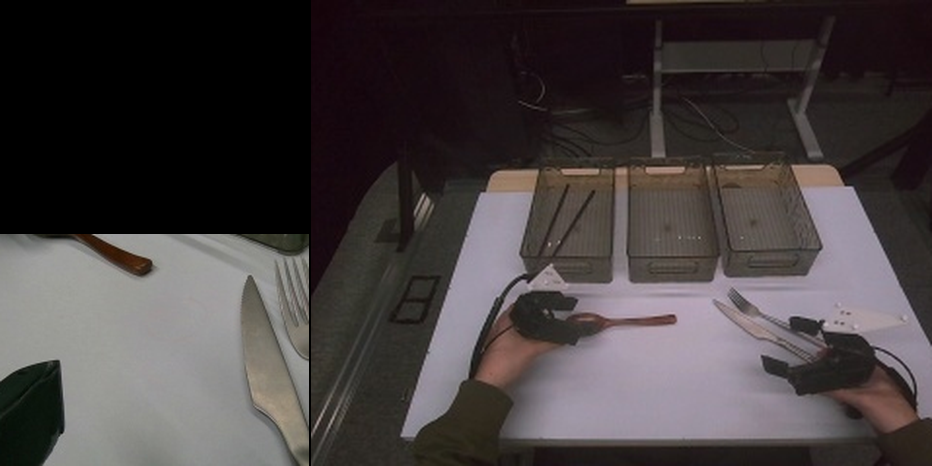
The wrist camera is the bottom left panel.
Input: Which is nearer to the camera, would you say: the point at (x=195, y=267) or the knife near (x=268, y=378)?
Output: The knife near (x=268, y=378) is nearer the lens.
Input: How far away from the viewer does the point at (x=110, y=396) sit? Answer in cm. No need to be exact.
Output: The camera is 17 cm from the point at (x=110, y=396).
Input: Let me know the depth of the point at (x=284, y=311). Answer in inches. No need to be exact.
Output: The camera is 7 in from the point at (x=284, y=311).
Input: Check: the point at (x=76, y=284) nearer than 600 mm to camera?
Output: Yep
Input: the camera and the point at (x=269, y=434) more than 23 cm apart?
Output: Nope
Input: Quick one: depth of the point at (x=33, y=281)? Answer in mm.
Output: About 267 mm from the camera.
